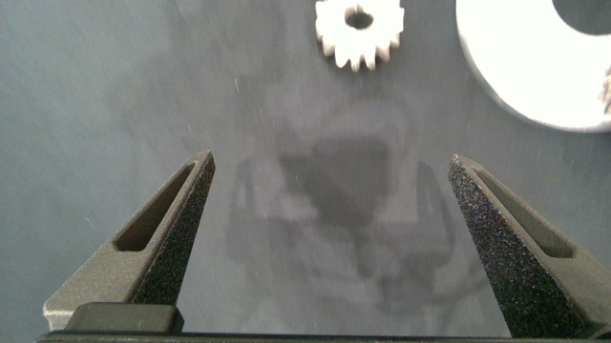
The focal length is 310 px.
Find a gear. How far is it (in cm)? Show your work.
Pixel: (359, 24)
Edges: (317, 35), (399, 35)
Size in the image = 399 − 317 = 82 px
Actual size ≈ 4.2 cm
Distance = focal length × actual size ÷ size in the image = 310 × 4.2 ÷ 82 = 15.9 cm
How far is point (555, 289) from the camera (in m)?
0.069
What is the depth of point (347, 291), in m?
0.186
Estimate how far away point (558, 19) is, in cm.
16.3
